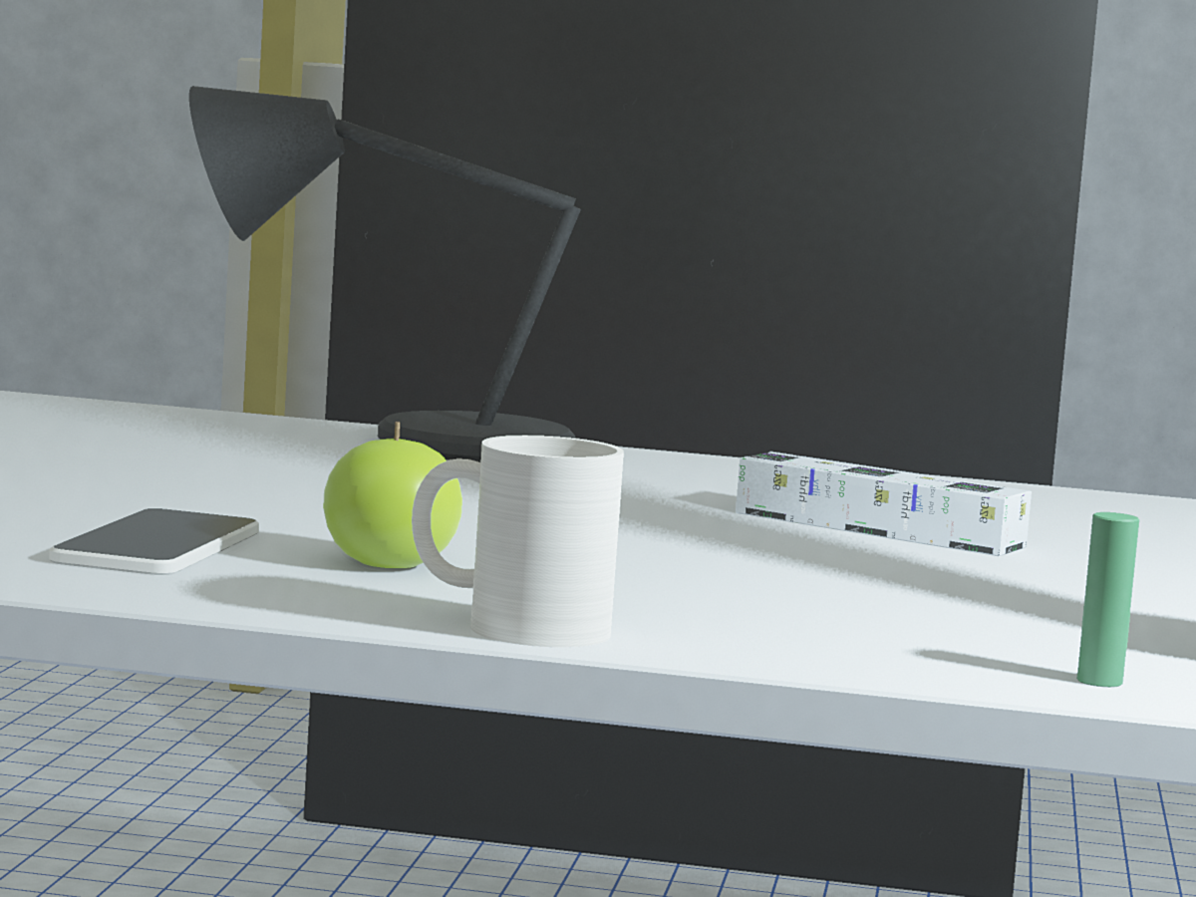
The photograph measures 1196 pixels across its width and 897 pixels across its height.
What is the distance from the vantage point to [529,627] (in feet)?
4.206

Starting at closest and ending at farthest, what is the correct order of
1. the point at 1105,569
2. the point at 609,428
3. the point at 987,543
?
the point at 1105,569, the point at 987,543, the point at 609,428

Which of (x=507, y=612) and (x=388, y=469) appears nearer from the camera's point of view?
(x=507, y=612)

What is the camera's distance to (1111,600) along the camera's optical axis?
1.273 meters

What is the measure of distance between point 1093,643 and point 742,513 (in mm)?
463

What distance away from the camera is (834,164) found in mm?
2847

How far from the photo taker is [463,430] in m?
1.886

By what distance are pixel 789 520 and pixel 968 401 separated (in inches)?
47.25

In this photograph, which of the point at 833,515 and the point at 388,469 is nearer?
the point at 388,469

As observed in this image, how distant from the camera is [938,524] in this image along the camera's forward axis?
1641 millimetres

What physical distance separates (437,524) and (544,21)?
1.539 meters

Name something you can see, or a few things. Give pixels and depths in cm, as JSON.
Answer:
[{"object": "cylinder", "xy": [1107, 599], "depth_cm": 127.3}, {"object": "phone", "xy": [154, 541], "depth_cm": 143.9}]

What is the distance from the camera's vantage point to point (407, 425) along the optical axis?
1891mm

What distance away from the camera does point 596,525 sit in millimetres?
1284

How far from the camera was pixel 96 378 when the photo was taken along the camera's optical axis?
178.16 inches

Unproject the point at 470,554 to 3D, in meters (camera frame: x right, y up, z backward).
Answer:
(-0.074, -0.061, -1.509)

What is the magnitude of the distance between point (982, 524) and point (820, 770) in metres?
1.351

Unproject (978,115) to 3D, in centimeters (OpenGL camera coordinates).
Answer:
(41.1, 36.0, -281.6)
